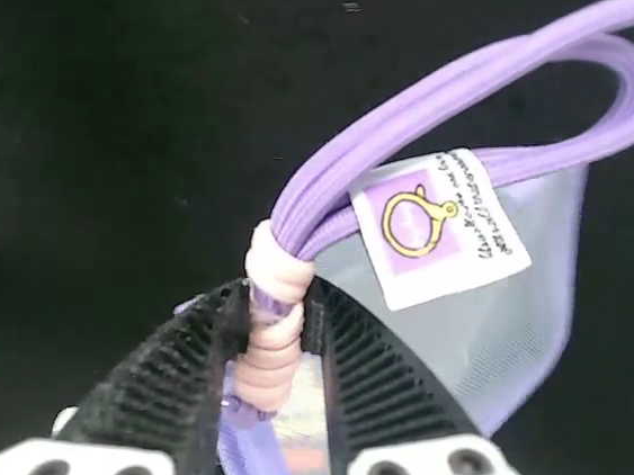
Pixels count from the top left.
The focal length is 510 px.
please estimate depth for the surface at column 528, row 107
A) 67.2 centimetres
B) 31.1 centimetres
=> B
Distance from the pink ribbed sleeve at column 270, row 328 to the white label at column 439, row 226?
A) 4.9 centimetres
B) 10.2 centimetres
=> A
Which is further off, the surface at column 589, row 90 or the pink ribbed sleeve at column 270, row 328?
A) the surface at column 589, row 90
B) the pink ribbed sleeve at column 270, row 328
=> A
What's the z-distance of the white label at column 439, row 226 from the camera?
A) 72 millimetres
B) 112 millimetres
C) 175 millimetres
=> B
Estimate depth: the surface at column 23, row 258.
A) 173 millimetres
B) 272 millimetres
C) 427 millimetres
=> B
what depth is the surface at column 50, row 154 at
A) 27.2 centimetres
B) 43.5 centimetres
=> A
